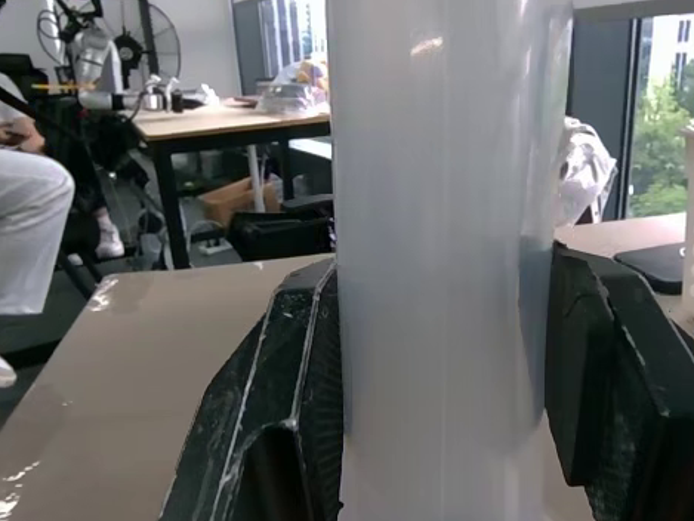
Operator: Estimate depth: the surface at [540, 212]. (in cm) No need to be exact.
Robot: 8 cm
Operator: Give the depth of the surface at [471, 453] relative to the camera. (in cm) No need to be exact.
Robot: 9 cm
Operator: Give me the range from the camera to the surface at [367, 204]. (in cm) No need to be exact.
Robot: 8 cm
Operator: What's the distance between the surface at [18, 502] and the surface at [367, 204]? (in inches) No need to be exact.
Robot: 11 in
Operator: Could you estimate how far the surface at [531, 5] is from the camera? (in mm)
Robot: 70 mm
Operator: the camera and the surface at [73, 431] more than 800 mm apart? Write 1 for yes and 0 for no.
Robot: 0
